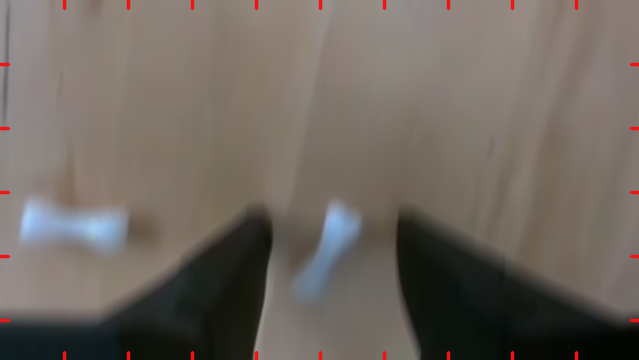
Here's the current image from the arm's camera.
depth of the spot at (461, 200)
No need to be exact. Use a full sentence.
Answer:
The distance from the camera to the spot at (461, 200) is 10 cm.
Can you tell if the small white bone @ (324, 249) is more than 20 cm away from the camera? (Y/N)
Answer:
N.
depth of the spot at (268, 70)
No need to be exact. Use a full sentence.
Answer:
The estimated depth of the spot at (268, 70) from the camera is 9 cm.
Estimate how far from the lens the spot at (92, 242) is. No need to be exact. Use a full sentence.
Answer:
The range from the camera to the spot at (92, 242) is 9 cm.
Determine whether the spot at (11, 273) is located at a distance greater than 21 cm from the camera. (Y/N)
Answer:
N.
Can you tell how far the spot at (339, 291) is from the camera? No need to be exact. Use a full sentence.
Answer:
The spot at (339, 291) sits 10 cm from the camera.
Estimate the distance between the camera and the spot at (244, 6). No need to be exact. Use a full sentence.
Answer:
The spot at (244, 6) lies at roughly 8 cm from the camera.
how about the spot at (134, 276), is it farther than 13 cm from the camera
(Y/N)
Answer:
N.
